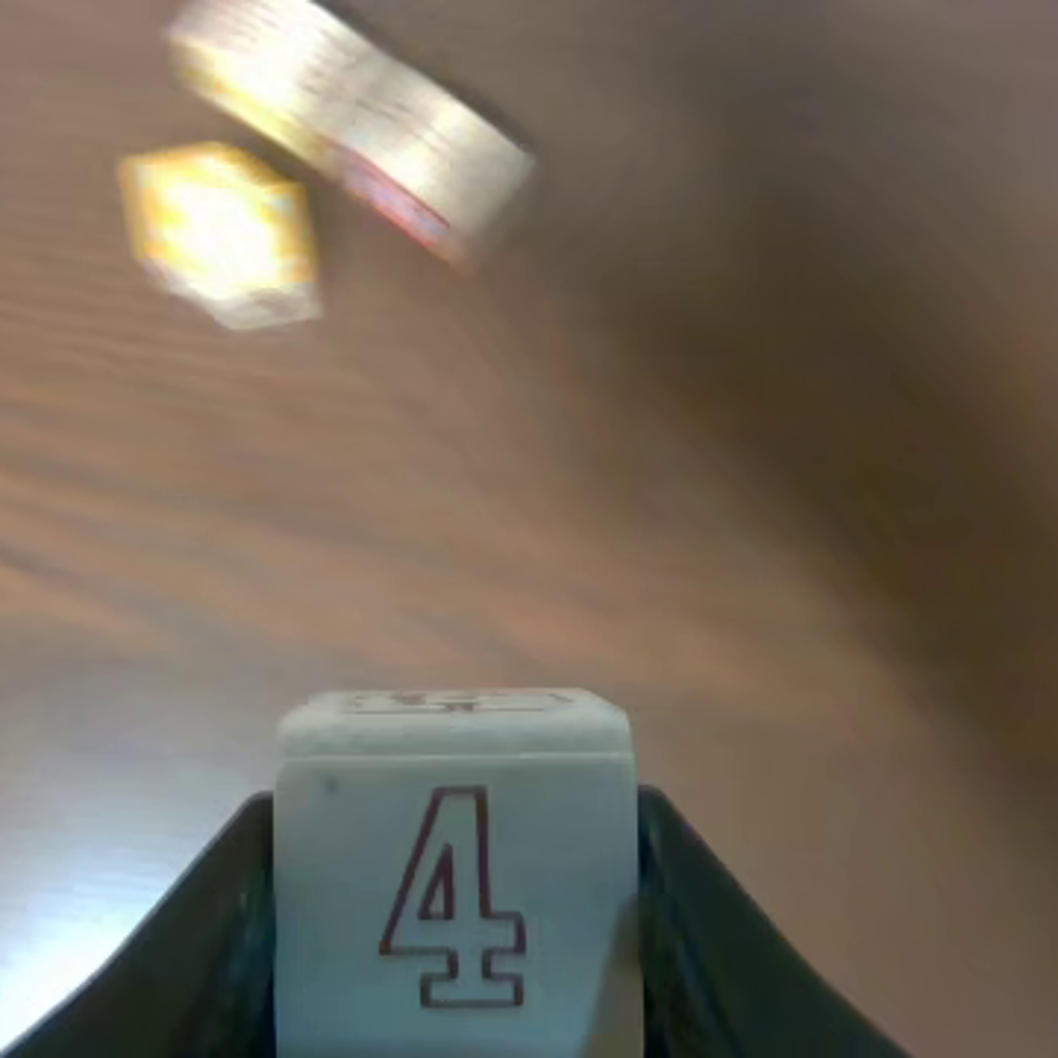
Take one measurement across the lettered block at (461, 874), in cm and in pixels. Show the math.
True size ≈ 3.0 cm
Endpoints: (274, 874), (636, 874)
Size in pixels = 636 − 274 = 362 px
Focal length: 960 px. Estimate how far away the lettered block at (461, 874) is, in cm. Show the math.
Depth = focal length × true size ÷ size in pixels = 960 × 3.0 ÷ 362 = 8.0 cm
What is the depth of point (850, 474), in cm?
29.0
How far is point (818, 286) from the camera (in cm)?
29.7
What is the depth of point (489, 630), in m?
0.28
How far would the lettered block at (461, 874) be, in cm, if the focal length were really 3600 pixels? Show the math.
Depth = focal length × true size ÷ size in pixels = 3600 × 3.0 ÷ 362 = 29.8 cm
